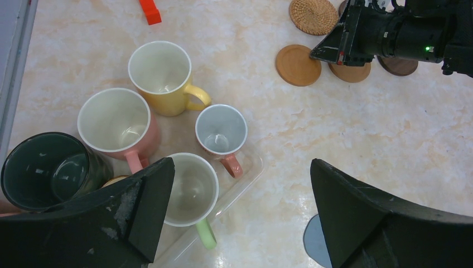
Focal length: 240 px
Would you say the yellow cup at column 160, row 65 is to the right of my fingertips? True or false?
False.

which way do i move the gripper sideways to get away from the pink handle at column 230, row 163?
right

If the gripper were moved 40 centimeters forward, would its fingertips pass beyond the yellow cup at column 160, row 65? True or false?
True.

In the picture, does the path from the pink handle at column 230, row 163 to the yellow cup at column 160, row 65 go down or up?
up

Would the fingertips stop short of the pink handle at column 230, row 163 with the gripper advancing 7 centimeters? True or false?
True.

